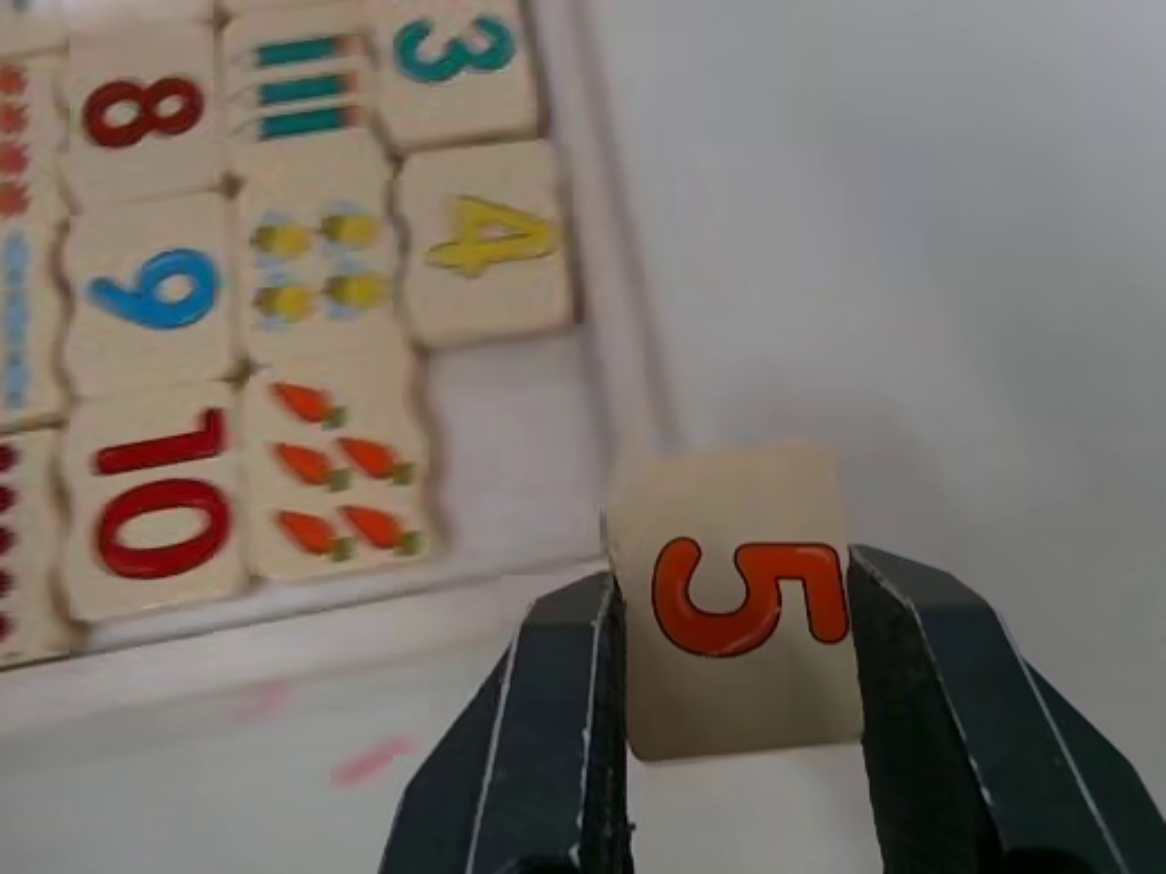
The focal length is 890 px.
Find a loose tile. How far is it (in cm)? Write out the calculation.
Position in the image: (735, 594)
Edges: (721, 447), (749, 751)
Size in pixels = sqrt((749 - 721)^2 + (751 - 447)^2) = 305 px
Physical size: about 3.5 cm
Depth = focal length * physical size / size in pixels = 890 * 3.5 / 305 = 10.2 cm
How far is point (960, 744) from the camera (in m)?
0.07
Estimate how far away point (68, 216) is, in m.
0.15
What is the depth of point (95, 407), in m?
0.14
